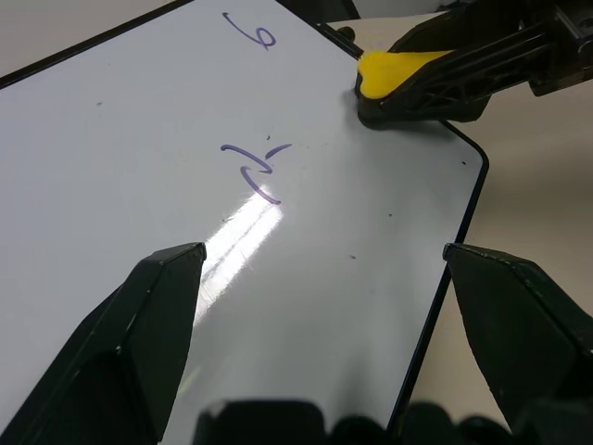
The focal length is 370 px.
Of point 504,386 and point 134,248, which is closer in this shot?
point 504,386

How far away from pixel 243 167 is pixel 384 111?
0.272 ft

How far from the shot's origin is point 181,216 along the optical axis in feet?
0.486

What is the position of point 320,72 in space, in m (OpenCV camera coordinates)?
(0.014, -0.093, 0.224)

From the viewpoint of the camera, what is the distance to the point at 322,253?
0.534 feet

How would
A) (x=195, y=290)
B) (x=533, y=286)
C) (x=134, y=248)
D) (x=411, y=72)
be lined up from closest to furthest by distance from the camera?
(x=533, y=286), (x=195, y=290), (x=134, y=248), (x=411, y=72)

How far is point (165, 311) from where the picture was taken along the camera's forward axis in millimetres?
73

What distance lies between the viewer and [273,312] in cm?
14.1

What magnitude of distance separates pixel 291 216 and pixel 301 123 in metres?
0.060

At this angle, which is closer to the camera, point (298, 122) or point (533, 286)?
point (533, 286)

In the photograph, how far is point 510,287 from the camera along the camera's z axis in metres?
0.074

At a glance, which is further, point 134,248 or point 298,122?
point 298,122

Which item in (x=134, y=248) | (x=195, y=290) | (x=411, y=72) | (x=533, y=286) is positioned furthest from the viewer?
(x=411, y=72)

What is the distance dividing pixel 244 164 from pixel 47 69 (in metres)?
0.093

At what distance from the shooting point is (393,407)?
0.137m

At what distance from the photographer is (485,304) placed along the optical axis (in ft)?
0.277

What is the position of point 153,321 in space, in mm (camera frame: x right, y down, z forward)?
(-27, 18, 68)

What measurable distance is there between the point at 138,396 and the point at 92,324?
0.049 feet

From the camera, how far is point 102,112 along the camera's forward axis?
15.7cm

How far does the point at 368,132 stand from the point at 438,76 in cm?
5.4

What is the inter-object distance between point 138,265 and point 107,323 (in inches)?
0.62

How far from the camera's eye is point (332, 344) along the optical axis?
143 mm

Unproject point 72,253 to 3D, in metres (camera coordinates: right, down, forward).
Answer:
(-0.078, 0.010, 0.126)
